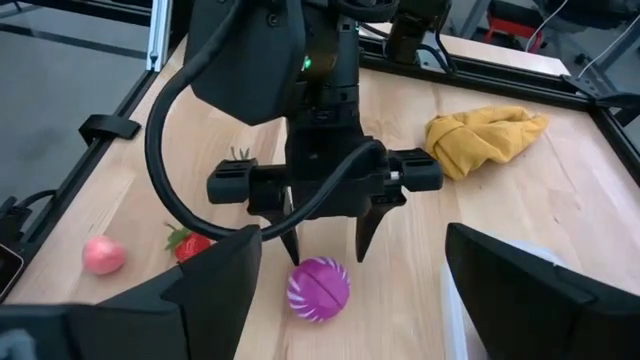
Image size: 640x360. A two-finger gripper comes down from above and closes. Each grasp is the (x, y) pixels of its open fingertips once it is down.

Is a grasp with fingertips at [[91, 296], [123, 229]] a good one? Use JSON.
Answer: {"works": true}

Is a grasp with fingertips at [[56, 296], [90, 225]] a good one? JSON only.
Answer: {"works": false, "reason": "slips"}

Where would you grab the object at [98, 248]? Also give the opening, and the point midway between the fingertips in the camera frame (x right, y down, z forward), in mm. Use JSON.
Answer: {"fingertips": [[77, 280], [133, 241]], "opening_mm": 50, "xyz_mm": [-188, 69, 283]}

